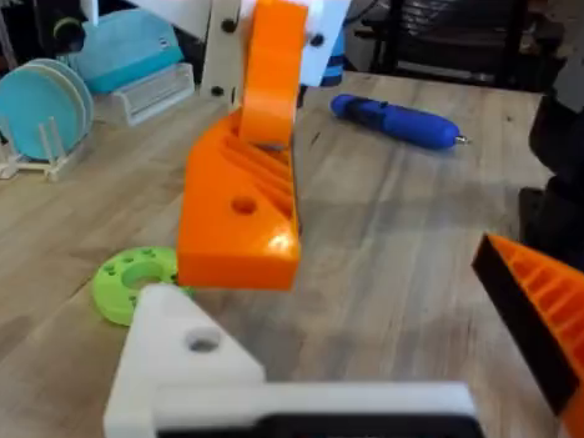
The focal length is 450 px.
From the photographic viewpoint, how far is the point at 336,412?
0.290 feet

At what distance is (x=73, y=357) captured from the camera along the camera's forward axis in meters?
0.347

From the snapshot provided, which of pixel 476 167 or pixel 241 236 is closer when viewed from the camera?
pixel 241 236

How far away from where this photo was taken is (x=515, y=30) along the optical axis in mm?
1557

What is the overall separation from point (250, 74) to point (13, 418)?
0.976 feet

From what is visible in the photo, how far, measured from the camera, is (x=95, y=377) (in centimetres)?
33.4

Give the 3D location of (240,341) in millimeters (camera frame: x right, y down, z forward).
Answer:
(-43, 100, 368)

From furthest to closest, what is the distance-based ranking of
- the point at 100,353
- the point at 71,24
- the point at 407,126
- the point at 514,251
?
the point at 407,126
the point at 100,353
the point at 71,24
the point at 514,251

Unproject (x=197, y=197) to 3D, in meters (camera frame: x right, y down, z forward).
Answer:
(-0.029, -0.006, 0.136)

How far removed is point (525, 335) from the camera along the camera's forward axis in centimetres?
13.6

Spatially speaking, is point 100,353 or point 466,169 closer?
point 100,353

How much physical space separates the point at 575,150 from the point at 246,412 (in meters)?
0.395

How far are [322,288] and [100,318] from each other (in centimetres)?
19.8

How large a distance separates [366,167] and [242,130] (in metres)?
0.472

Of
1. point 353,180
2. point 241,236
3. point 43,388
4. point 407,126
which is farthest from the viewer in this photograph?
point 407,126

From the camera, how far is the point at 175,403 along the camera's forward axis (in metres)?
0.091

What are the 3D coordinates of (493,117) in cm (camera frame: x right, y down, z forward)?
(32.9, -16.5, 76.8)

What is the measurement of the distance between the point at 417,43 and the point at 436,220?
4.931ft

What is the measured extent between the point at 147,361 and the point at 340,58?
83.9 cm

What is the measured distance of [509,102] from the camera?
0.823 m

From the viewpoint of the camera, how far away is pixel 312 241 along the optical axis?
48.1cm

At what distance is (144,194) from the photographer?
54.9cm

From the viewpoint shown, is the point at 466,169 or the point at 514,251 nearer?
the point at 514,251
